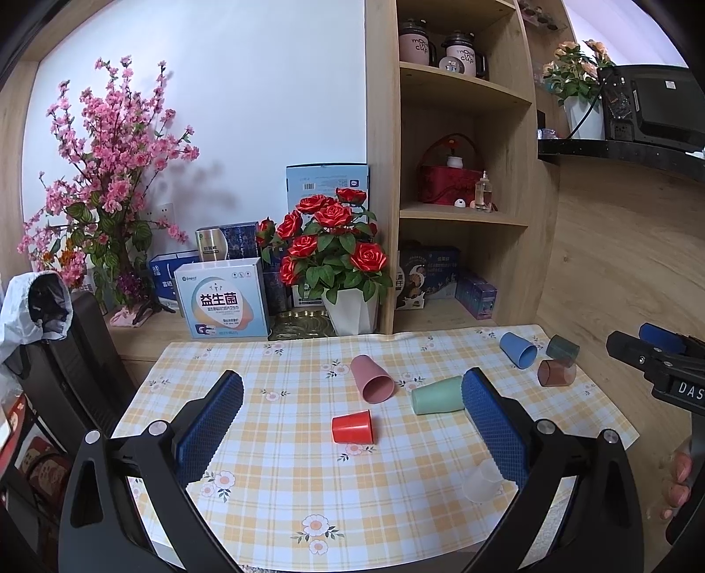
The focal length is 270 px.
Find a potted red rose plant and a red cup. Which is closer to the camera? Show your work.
Potted red rose plant: at (337, 260), depth: about 60.0 cm
Red cup: at (353, 426), depth: about 42.0 cm
Compare the depths: 42.0 < 60.0
Answer: red cup
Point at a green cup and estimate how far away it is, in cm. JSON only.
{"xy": [436, 396], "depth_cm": 48.0}
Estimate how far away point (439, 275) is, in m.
1.00
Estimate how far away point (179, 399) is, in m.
0.51
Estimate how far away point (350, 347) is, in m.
0.72
